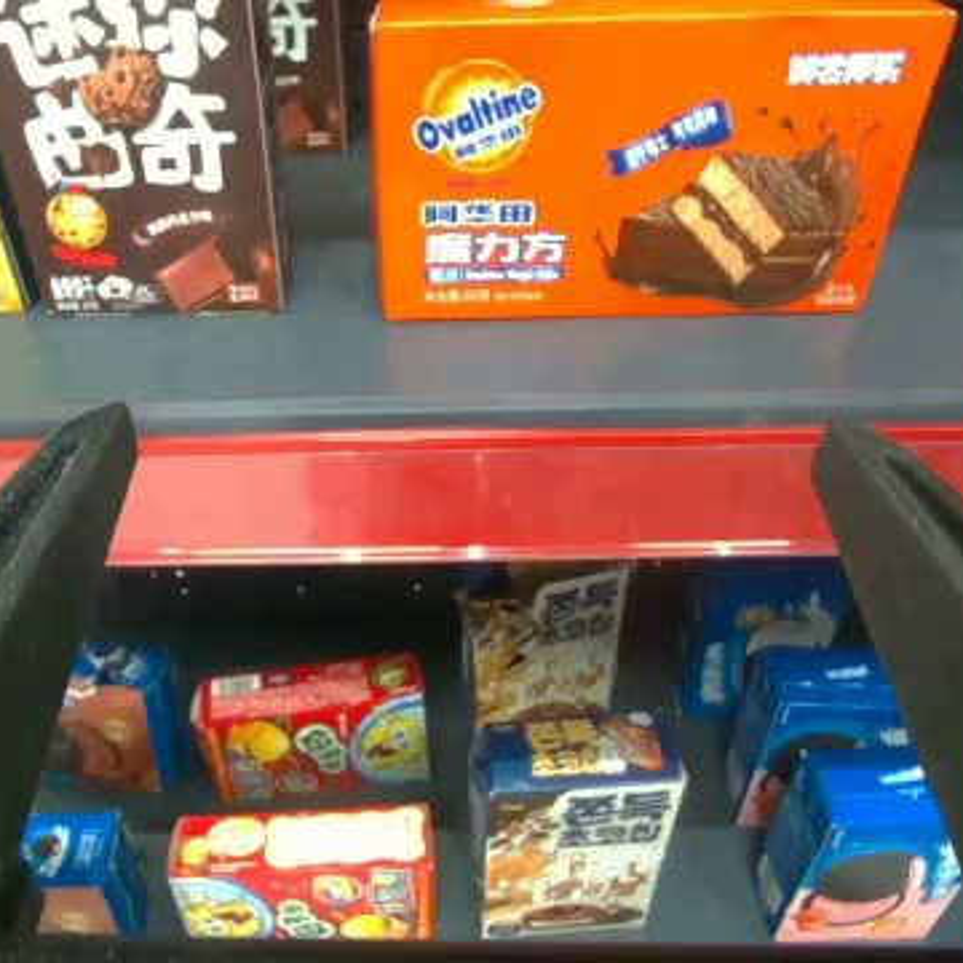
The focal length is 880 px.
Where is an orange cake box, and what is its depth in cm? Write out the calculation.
Location: (646, 151)
Edges: (375, 160), (908, 160)
Apparent size = 908 - 375 = 533 px
True size ~ 15.9 cm
Distance from the camera = focal length * true size / apparent size = 880 * 15.9 / 533 = 26.3 cm
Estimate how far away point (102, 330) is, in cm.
29.9
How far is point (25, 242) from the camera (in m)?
0.305
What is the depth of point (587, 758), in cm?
44.7
